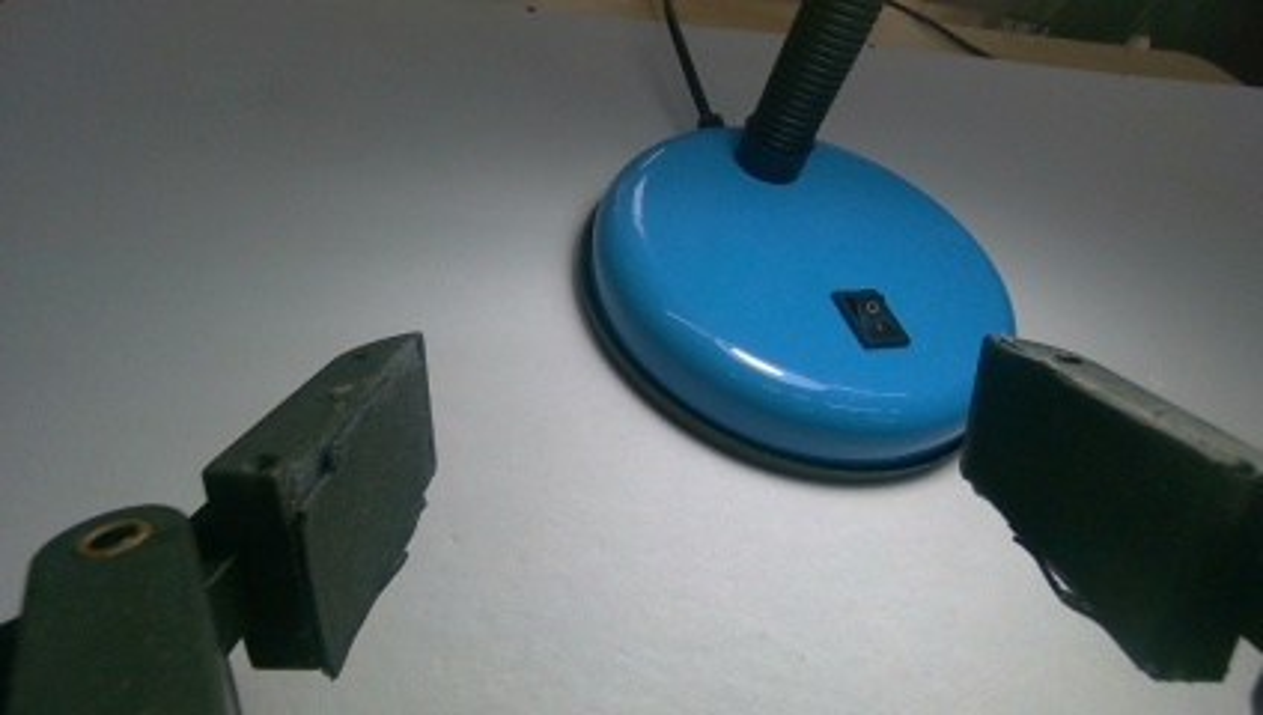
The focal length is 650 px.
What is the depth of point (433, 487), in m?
0.15
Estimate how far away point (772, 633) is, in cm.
14.7
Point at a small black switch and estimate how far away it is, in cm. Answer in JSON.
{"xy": [862, 305], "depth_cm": 18.4}
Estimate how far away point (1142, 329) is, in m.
0.25
